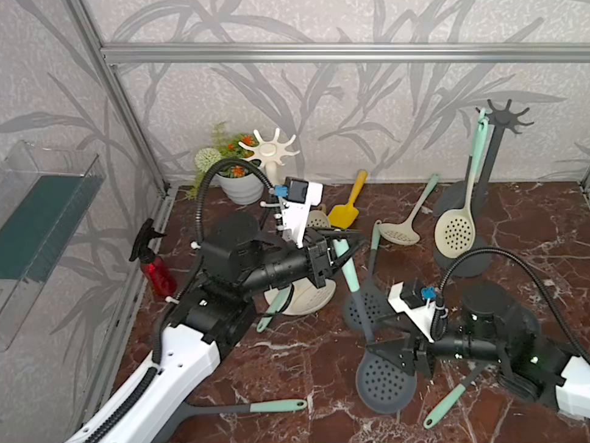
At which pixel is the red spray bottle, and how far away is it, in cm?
(153, 265), 94.6 cm
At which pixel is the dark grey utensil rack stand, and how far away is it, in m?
(474, 261), 0.628 m
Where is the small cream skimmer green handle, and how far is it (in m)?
(404, 232), 1.109 m
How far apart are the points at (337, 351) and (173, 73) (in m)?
0.715
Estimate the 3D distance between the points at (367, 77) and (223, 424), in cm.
78.6
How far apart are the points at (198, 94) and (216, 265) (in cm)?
66.2
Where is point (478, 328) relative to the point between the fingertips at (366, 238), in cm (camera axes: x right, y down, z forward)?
14.6, 11.5, -7.6
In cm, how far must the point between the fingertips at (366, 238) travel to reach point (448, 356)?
20.5
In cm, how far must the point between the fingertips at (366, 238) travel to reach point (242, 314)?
21.1
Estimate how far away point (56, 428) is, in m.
0.840
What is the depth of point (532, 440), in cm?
81.7
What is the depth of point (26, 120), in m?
0.785
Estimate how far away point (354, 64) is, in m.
1.007
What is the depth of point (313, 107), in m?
1.090
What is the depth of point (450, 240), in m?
0.965
